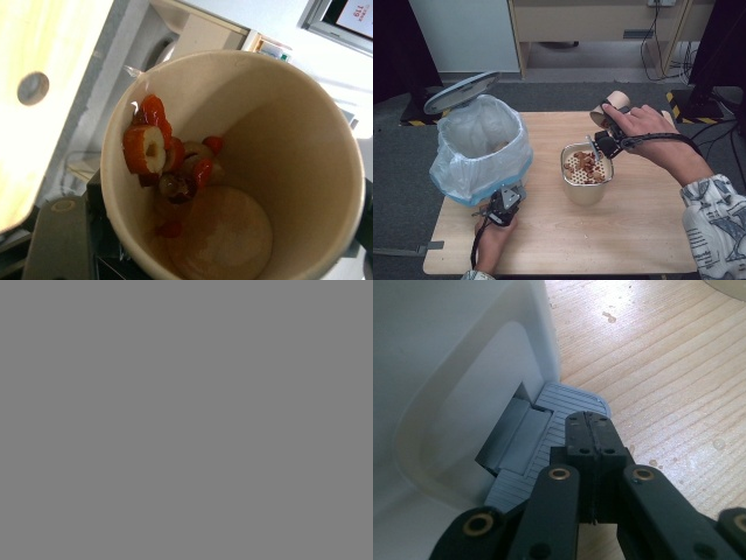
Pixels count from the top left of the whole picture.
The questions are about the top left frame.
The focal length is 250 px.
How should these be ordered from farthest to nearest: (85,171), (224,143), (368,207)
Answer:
(85,171), (224,143), (368,207)

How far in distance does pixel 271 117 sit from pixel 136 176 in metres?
0.06

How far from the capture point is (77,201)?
70 millimetres

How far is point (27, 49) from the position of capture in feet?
1.02

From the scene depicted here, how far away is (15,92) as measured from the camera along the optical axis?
32.6 centimetres

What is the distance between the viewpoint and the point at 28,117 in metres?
0.36

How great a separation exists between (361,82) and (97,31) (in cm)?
141.8

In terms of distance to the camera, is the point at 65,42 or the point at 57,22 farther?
the point at 65,42

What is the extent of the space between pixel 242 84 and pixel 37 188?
47.1 centimetres

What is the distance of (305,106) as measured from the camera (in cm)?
8.8

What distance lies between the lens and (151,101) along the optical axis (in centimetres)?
8.8

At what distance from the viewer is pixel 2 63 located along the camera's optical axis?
0.959ft

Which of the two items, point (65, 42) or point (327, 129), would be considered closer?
point (327, 129)

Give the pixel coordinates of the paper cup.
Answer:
(253, 175)

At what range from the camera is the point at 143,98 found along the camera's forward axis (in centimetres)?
8.7

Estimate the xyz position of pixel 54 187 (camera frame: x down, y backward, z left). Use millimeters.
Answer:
(293, -1597, 818)

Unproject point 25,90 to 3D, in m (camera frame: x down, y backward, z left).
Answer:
(-0.065, -0.337, 0.210)

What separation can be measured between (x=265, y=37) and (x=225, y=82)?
1398mm
